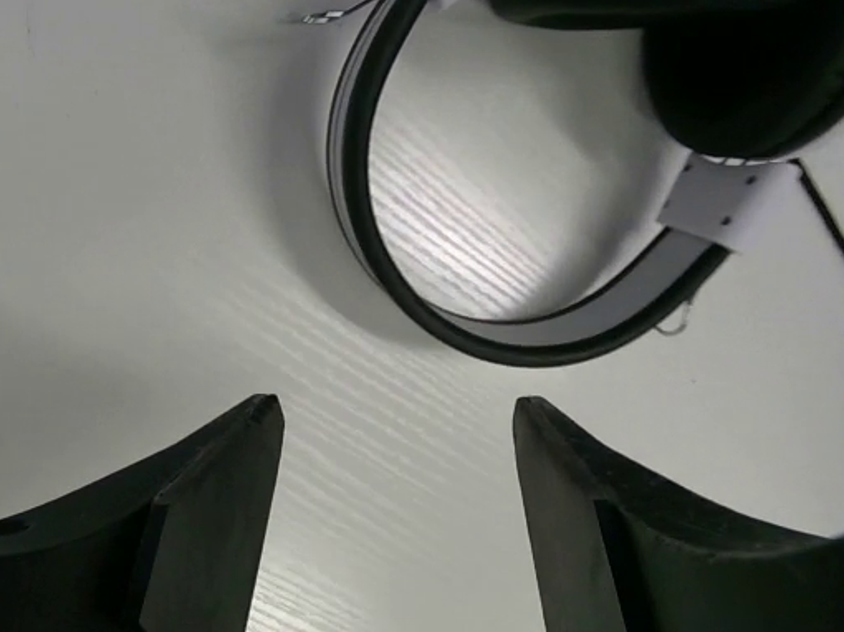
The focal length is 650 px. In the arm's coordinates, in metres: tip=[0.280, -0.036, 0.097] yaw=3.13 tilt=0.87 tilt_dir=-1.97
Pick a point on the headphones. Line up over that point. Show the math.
Headphones: at (773, 28)
Spot straight below the gripper: (307, 363)
Gap right in the picture ≈ 0.127 m
Gap up in the picture ≈ 0.103 m
Picture right, in the arm's axes = (cos(yaw), sin(yaw)) = (cos(3.13), sin(3.13)) = (-1.000, 0.012)
Picture up, in the arm's axes = (-sin(yaw), cos(yaw)) = (-0.012, -1.000)
Move = gap right × picture right + gap up × picture up = 0.127 × (-1.000, 0.012) + 0.103 × (-0.012, -1.000) = (-0.128, -0.101) m
Goal = tip + move = (0.280, -0.036) + (-0.128, -0.101) = (0.152, -0.137) m
Length of the move = √((-0.128)² + (-0.101)²) = 0.163 m
Already lined up (within 0.02 m)? 0.163 ≥ 0.02, so no
